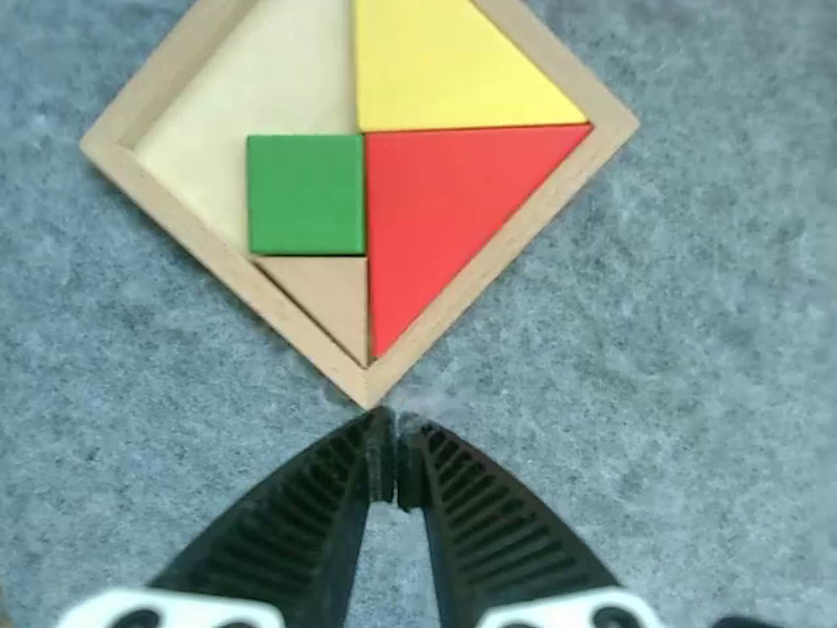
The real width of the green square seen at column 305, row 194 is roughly 3.5 centimetres.
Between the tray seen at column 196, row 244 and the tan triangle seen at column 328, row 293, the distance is 4.3 centimetres.
